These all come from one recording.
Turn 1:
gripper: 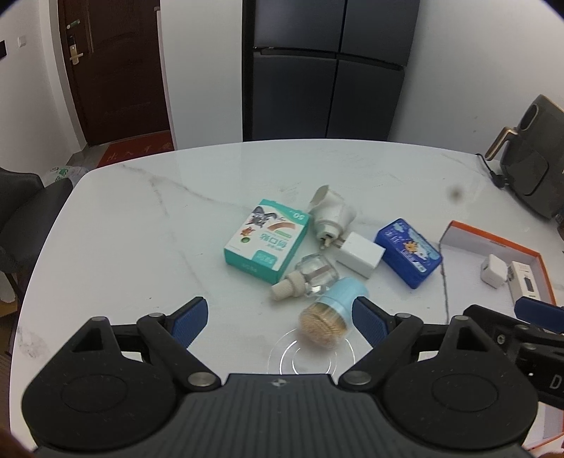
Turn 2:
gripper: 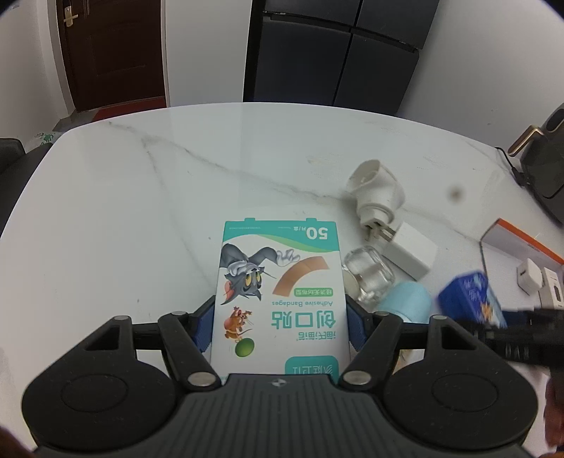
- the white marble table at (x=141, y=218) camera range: 244 mm
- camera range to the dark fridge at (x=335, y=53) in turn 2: 951 mm
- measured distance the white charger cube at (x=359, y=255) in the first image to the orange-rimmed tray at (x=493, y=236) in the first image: 244 mm
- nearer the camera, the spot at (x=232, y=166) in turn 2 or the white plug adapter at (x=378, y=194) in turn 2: The white plug adapter at (x=378, y=194) in turn 2
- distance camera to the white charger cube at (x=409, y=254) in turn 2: 235 mm
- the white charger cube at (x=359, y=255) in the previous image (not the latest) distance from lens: 308 mm
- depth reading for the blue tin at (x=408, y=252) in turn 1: 308 mm
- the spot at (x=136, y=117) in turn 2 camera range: 349 mm
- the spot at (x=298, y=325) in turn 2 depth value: 120 mm
